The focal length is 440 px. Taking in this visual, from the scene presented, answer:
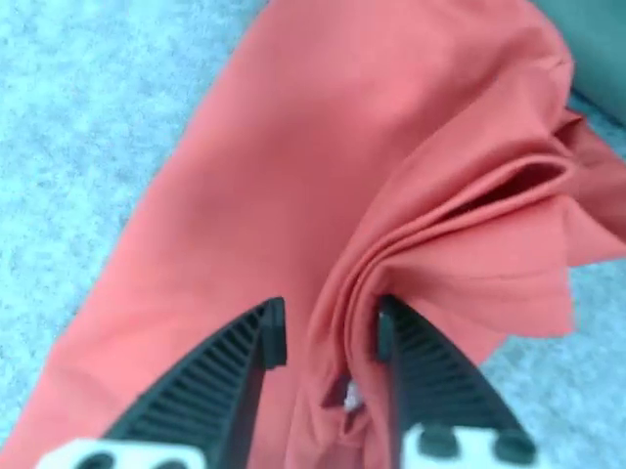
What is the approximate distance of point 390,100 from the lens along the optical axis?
5.35 inches

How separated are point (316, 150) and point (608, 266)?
0.106m

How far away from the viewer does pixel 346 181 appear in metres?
0.145

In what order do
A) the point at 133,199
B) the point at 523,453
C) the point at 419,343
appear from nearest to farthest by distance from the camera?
the point at 523,453 → the point at 419,343 → the point at 133,199

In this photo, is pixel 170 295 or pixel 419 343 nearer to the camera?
pixel 419 343

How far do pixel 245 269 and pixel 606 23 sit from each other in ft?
0.432

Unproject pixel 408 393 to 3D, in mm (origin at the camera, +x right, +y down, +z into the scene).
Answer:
(20, 32, 90)

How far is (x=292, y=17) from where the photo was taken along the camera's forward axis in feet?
0.447

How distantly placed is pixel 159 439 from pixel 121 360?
0.091 m

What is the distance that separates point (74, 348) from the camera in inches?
6.47

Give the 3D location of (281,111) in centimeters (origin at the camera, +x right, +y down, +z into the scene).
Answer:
(-1.0, -4.0, 14.4)

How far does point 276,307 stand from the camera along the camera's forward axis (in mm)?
122

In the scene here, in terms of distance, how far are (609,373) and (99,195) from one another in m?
0.200

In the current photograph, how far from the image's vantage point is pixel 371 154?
0.466ft

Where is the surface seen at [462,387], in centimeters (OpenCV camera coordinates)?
(3.1, 3.1, 9.0)

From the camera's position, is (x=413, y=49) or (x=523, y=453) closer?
(x=523, y=453)

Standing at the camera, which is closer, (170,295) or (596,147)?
(596,147)

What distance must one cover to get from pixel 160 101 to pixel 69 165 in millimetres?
47

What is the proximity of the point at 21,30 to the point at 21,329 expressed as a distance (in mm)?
127

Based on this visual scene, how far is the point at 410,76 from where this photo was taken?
0.132 metres

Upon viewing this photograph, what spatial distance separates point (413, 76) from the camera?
0.434 feet

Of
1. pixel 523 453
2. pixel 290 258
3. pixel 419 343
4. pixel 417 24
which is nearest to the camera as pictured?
pixel 523 453

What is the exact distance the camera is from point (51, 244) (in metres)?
0.184
